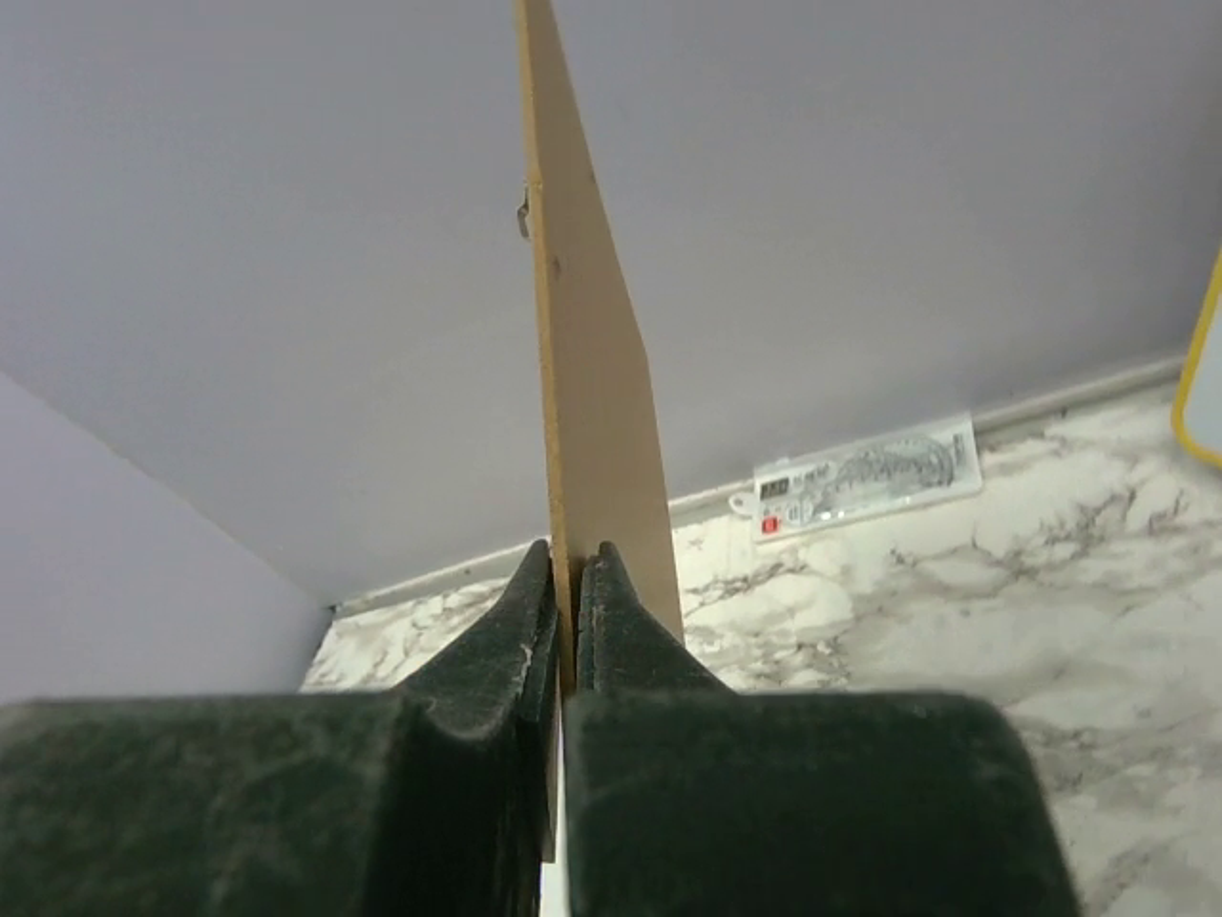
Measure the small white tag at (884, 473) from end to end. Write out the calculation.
Real size ~ 19.1 cm
Endpoints: (733, 511), (976, 451)
Size in the image = sqrt((976 - 733)**2 + (511 - 451)**2) = 250 px
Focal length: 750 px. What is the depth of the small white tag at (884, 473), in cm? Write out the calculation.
Depth = focal length * real size / size in the image = 750 * 19.1 / 250 = 57.3 cm
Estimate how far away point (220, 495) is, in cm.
80.8
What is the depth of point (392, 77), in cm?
44.9
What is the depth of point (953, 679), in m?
0.435
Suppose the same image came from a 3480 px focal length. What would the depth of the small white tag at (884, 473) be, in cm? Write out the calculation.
Depth = focal length * real size / size in the image = 3480 * 19.1 / 250 = 265.9 cm
